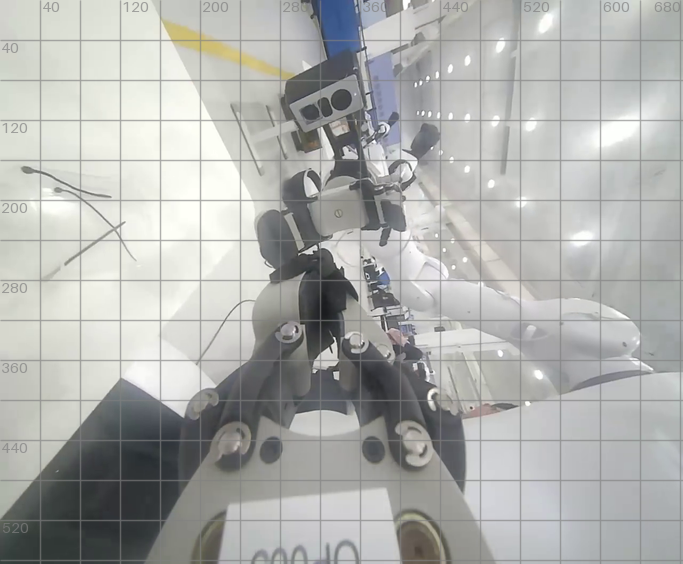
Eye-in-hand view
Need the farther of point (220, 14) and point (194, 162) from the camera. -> The more distant is point (220, 14).
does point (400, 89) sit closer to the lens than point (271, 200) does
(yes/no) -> no
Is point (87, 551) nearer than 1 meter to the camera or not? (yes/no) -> yes
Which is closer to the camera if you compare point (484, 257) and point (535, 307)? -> Point (535, 307).
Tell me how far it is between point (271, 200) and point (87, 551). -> The distance is about 2.02 meters.
